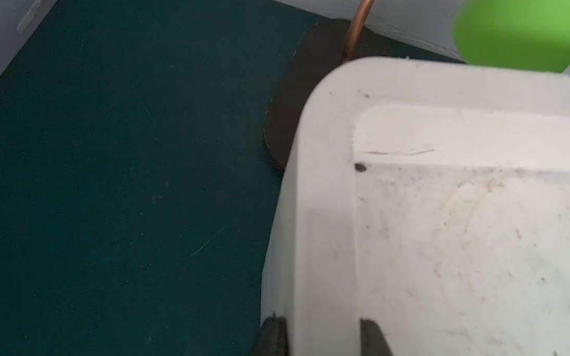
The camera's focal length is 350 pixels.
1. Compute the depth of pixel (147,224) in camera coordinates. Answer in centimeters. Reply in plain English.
The distance between the lens and pixel (147,224) is 35.1 centimeters.
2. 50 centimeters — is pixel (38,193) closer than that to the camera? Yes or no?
Yes.
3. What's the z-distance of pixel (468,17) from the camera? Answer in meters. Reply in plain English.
The z-distance from the camera to pixel (468,17) is 0.216 meters.
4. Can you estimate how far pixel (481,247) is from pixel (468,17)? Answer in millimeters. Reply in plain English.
Taking depth into account, pixel (468,17) and pixel (481,247) are 173 millimeters apart.
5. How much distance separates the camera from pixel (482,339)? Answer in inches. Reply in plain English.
Pixel (482,339) has a depth from the camera of 4.0 inches.
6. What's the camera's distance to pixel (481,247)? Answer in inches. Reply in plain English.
The depth of pixel (481,247) is 4.4 inches.
